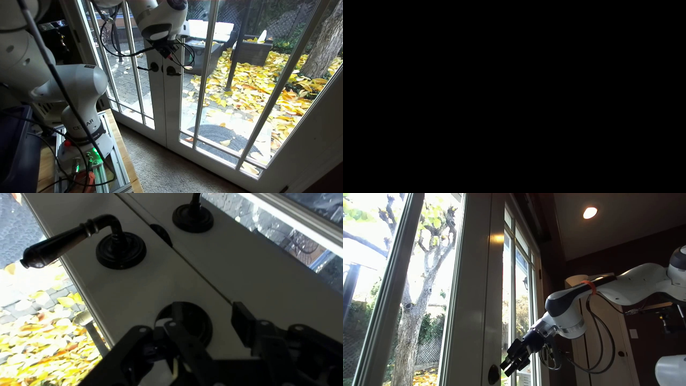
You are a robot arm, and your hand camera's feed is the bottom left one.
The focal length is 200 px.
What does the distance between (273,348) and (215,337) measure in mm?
126

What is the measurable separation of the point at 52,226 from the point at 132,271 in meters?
0.175

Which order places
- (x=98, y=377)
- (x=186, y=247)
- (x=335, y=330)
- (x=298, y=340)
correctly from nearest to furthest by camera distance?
(x=98, y=377) < (x=298, y=340) < (x=335, y=330) < (x=186, y=247)

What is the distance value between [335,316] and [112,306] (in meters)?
0.274

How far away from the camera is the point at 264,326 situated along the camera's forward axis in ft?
0.403

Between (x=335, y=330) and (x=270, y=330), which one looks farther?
(x=335, y=330)

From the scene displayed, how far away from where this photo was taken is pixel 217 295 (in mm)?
251

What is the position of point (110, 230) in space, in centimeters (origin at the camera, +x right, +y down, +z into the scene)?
(-10.3, -9.8, 32.1)

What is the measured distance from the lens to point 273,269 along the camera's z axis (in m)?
0.280

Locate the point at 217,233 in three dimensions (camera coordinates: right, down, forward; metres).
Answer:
(0.073, -0.094, 0.320)

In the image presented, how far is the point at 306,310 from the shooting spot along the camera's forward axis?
24.5 centimetres

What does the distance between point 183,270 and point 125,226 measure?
0.441 feet

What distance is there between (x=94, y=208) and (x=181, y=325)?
327mm

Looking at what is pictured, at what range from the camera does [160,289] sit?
0.255 metres

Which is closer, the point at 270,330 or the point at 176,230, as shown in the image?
the point at 270,330

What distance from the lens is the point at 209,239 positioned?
0.313m

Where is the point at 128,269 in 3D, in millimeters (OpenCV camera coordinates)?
(-63, -30, 275)

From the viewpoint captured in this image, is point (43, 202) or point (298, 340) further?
point (43, 202)

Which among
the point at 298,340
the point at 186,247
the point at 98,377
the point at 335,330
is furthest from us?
the point at 186,247

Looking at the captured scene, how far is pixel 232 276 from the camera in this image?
10.66 inches

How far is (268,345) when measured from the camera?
97 millimetres

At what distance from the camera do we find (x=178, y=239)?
31.0 centimetres

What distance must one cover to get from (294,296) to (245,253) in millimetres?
92
